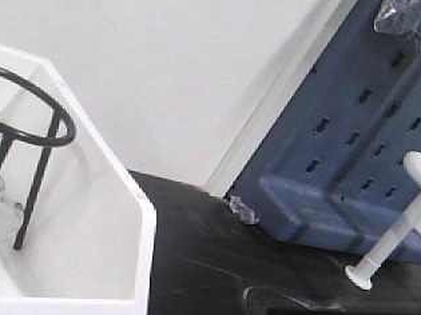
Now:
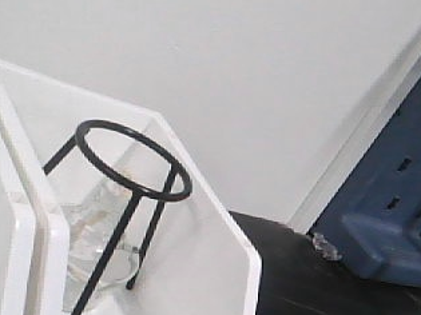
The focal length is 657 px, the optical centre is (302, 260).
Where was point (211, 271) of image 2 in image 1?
[103, 226]
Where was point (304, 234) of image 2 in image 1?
[220, 197]
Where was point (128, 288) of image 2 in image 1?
[16, 249]
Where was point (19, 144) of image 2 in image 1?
out of view
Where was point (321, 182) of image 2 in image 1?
[237, 142]
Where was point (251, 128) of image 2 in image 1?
[158, 83]
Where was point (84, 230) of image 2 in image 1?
out of view
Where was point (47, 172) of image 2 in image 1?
out of view
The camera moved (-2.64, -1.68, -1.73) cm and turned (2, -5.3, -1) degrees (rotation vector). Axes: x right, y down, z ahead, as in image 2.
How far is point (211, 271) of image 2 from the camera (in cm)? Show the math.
Match in image 1: (103, 226)
Lens distortion: small
With the camera's turn undone = (103, 226) rotated by (-2, 5.3, 1) degrees = (168, 247)
Shift in x = 168 - 211 = -43 px
Pixels from centre = 168 - 302 = -134 px
Depth = (focal length × move right - pixels from centre × move ahead) / shift = (657 × (-2.64) - (-134) × (-1.73)) / (-43) = (-1734.48 - 231.82) / (-43) = -1966.3 / (-43) = 45.7 cm
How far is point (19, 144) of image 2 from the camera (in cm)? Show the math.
Match in image 1: out of view, so can't triangulate
Depth by eye ≈ 38.4 cm
